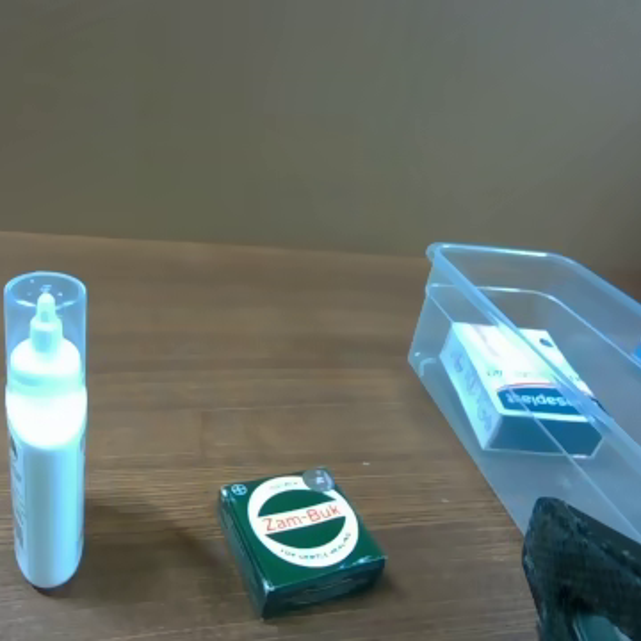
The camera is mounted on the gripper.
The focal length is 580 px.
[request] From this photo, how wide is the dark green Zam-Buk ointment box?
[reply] 6.4 cm.
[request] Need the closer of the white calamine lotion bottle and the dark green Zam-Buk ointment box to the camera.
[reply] The white calamine lotion bottle.
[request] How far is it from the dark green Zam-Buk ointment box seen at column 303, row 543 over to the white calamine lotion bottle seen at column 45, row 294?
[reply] 16.6 cm.
